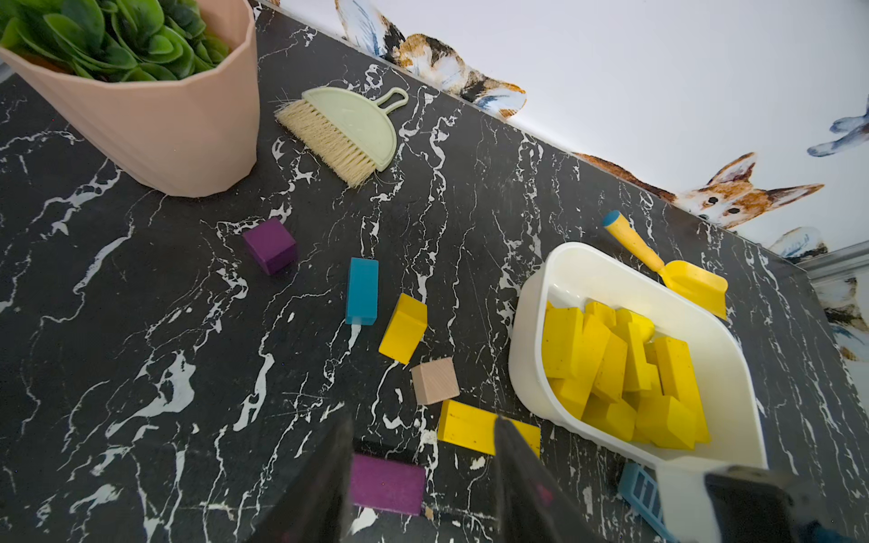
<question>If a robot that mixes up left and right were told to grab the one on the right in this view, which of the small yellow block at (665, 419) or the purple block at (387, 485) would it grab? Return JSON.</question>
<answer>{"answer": "the purple block"}</answer>
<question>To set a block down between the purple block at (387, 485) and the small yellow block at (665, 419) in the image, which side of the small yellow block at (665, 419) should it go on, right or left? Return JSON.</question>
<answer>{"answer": "left"}</answer>
